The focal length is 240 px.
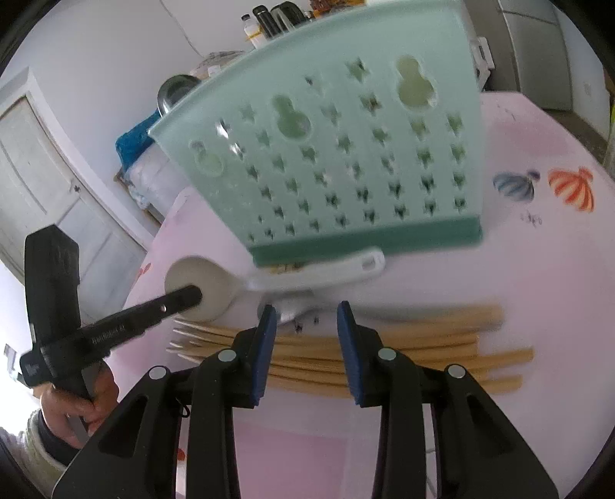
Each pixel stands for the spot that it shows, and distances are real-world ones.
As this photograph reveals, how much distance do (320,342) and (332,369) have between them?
0.021m

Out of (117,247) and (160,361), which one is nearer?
(160,361)

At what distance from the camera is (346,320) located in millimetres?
102

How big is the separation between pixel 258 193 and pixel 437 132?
4.39 inches

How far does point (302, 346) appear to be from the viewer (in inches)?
5.49

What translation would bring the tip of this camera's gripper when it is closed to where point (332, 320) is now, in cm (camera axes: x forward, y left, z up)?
(1.9, -1.7, -0.7)

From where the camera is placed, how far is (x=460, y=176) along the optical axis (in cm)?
10.2

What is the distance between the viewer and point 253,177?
0.138 m

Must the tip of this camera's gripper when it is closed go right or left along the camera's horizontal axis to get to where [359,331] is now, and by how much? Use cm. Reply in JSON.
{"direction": "right", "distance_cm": 2.2}

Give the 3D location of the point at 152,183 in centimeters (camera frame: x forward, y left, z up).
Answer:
(89.2, 69.8, 32.2)

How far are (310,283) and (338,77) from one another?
0.133m

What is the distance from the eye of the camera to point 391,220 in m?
0.139

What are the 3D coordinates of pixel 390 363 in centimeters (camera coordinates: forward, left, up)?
(7.2, -3.0, -3.8)

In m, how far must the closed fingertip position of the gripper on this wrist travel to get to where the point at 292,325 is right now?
0.034

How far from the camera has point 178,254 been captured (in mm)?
307

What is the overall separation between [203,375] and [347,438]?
8.5 centimetres

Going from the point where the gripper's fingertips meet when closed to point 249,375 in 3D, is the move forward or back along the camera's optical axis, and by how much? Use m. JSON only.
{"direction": "back", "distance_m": 0.057}

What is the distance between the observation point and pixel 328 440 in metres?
0.098

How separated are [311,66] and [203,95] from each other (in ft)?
0.193

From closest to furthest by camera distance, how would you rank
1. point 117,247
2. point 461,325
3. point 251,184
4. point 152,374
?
point 152,374, point 461,325, point 251,184, point 117,247

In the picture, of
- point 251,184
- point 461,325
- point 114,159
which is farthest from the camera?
point 114,159

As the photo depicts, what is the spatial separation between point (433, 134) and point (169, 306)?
208mm

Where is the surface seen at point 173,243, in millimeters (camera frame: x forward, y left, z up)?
(344, 212, 16)

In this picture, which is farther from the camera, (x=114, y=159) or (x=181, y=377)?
(x=114, y=159)

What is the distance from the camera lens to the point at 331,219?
0.498 ft

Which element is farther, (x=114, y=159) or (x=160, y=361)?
(x=114, y=159)

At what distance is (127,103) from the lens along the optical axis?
1.105 metres
